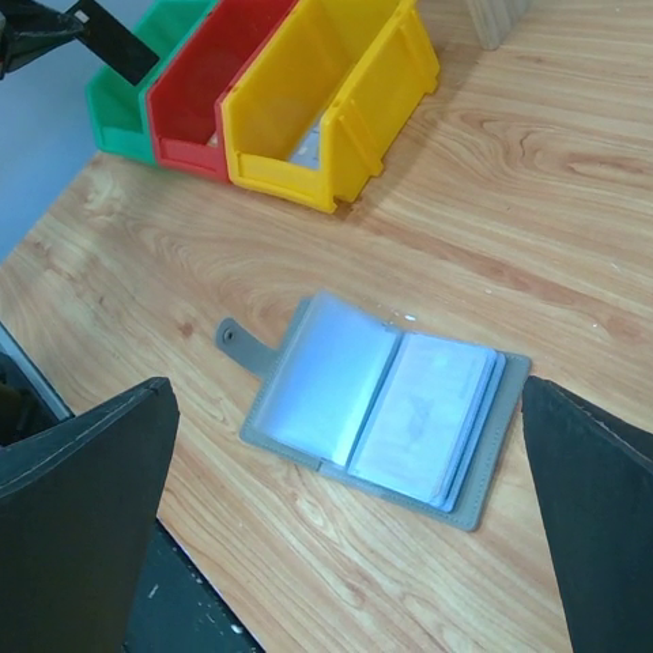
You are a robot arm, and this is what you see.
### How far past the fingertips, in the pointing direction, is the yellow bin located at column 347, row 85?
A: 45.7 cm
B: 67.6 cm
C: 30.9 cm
C

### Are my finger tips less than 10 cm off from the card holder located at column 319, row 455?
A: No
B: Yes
A

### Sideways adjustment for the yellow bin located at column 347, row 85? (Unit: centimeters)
Right: 0.5 cm.

